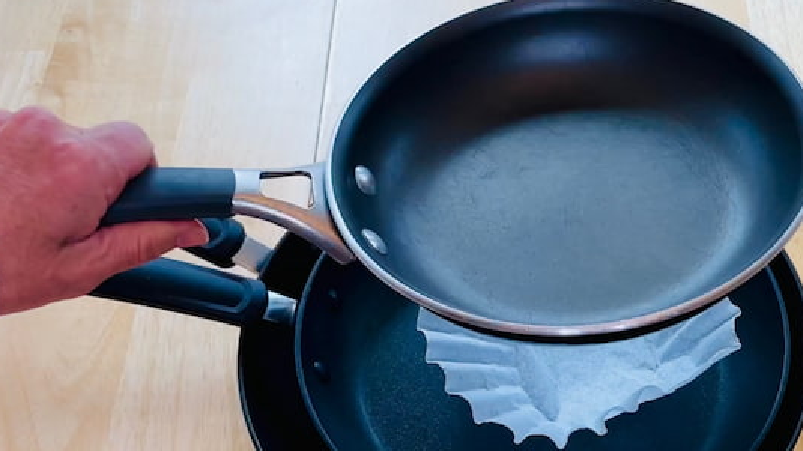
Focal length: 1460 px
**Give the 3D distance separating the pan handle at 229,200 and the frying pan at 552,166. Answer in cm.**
17.4 cm.

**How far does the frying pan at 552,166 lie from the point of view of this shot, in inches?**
28.2 in.

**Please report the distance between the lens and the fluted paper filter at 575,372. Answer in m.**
0.722 m.

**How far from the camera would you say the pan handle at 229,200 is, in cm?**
61.5 cm.

